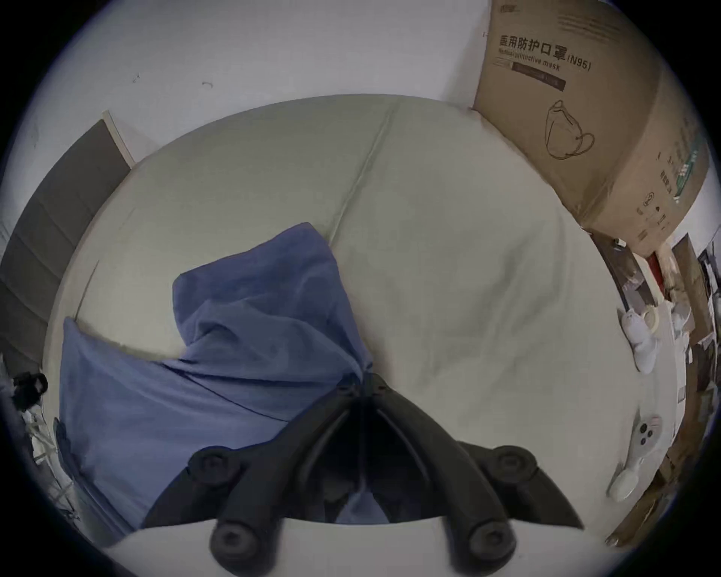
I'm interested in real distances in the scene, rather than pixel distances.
Find the distance between pixel column 418, row 171 and pixel column 317, row 263. Answer: ~19.5 centimetres.
From the camera's point of view, is pixel column 229, row 417 or pixel column 418, row 171 farther away? Answer: Pixel column 418, row 171.
what is distance between pixel column 488, row 396 and pixel column 337, row 444 Answer: ~12.0 centimetres.
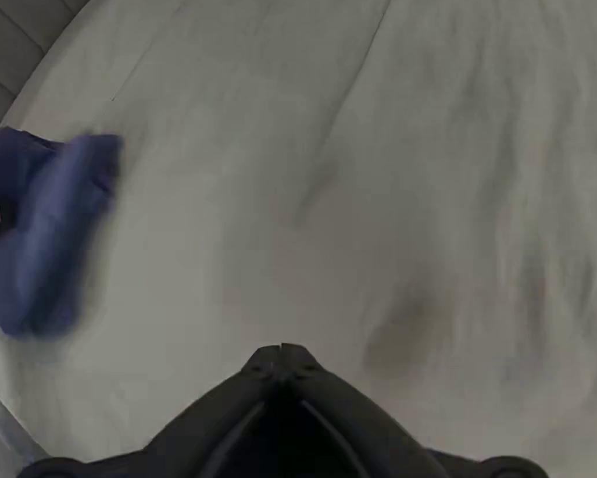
Find the distance between pixel column 345, row 191 and pixel column 472, row 101. Answer: ~9.3 centimetres.
From the camera's point of view, is pixel column 345, row 191 or pixel column 503, row 395 farther away? Answer: Pixel column 345, row 191.
what is distance between pixel column 503, row 395 and pixel column 515, row 447 Answer: ~2.6 centimetres.
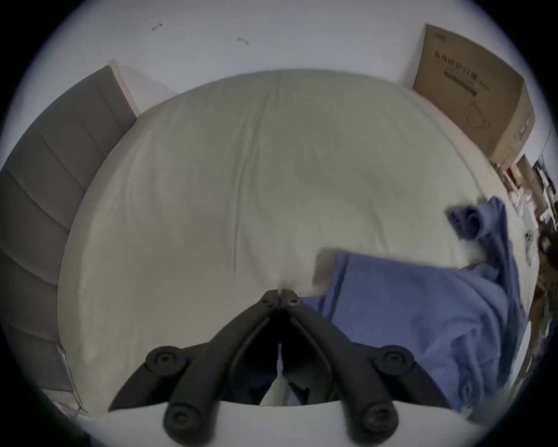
Find the distance between pixel column 254, row 329 and pixel column 347, row 155. Answer: ~23.6 centimetres.
From the camera's point of view, is pixel column 168, row 142 or pixel column 365, row 160 farther away? Answer: Pixel column 168, row 142.
what is distance between pixel column 168, row 142 and pixel column 200, row 125 Answer: ~7.8 centimetres.
